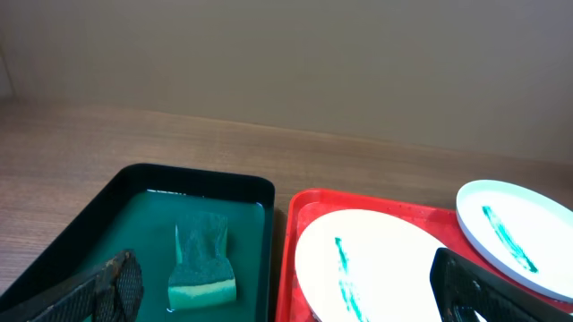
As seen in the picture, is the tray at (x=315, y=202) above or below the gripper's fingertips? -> above
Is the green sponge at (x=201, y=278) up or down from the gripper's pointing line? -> down
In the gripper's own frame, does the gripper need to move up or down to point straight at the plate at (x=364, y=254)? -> down
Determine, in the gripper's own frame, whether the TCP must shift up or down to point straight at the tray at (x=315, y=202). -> down
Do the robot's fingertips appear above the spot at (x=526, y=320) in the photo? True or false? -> true
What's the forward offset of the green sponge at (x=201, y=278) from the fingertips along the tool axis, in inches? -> 4.1 in
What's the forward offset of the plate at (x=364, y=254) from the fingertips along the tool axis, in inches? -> 7.0 in
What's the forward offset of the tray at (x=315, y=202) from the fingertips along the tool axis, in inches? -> 10.4 in
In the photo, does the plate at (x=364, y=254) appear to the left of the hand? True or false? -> false
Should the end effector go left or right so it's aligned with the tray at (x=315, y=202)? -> right
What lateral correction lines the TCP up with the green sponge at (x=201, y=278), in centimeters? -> left: 7.1 cm
